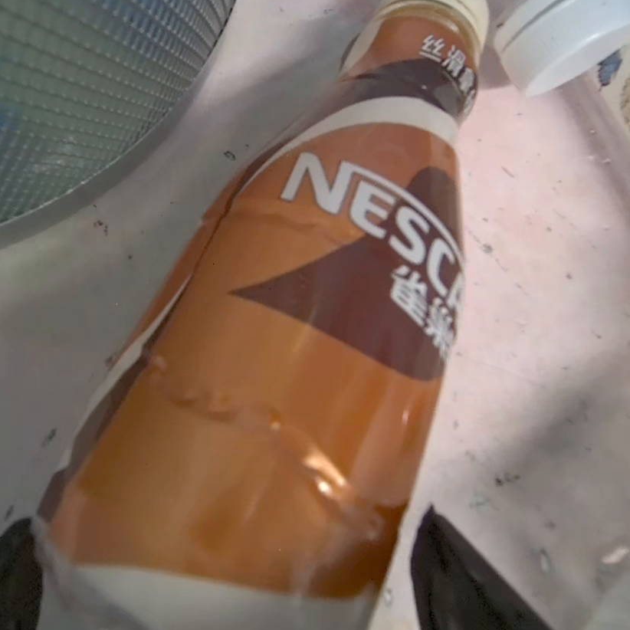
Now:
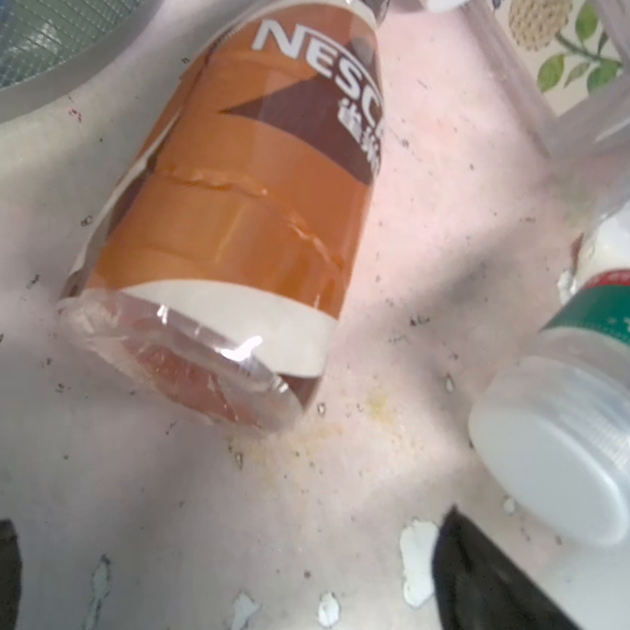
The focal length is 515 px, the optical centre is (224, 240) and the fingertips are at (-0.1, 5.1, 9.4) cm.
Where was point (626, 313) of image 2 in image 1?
out of view
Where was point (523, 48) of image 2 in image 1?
out of view
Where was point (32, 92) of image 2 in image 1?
[50, 211]
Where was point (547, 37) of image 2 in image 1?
out of view
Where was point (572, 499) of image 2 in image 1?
out of view
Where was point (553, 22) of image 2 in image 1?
out of view
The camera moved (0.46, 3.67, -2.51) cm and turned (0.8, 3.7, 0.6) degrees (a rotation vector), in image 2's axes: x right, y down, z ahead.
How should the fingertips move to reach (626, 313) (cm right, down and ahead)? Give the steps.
In image 1: out of view, so can't triangulate
Depth by eye ≈ 13.0 cm
Right of the camera ≈ 10.2 cm
Down from the camera ≈ 1.7 cm
Offset = (right, down, depth) − fingertips = (10.2, 1.7, 13.0) − (-0.1, 5.1, 9.4) = (10.3, -3.4, 3.6) cm
Would closing now pinch that exact spot? no
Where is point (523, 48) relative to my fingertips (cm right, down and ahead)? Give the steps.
In image 1: out of view, so can't triangulate
Depth by eye ≈ 18.5 cm
Right of the camera ≈ 10.8 cm
Down from the camera ≈ -6.5 cm
Offset = (right, down, depth) − fingertips = (10.8, -6.5, 18.5) − (-0.1, 5.1, 9.4) = (10.9, -11.6, 9.1) cm
Would closing now pinch that exact spot? no
